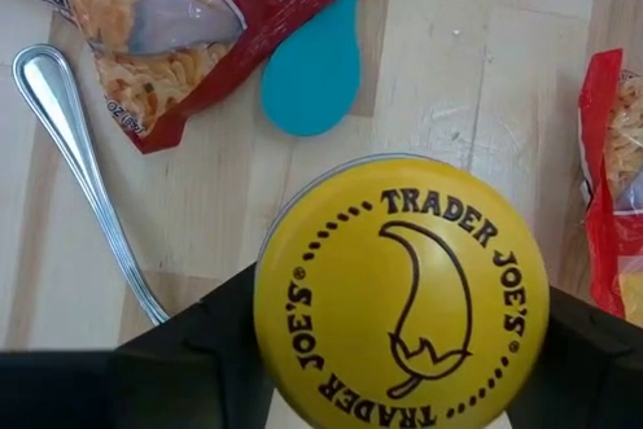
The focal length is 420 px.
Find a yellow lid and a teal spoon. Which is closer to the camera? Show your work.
Yellow lid: at (401, 307), depth ≈ 6.6 cm
Teal spoon: at (311, 71), depth ≈ 16.3 cm
Compare the depths: 6.6 < 16.3
Closer to the camera: yellow lid
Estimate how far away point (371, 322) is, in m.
0.07
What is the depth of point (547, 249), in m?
0.18
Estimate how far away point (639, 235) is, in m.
0.15
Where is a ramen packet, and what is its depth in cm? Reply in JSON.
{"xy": [182, 21], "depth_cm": 13.0}
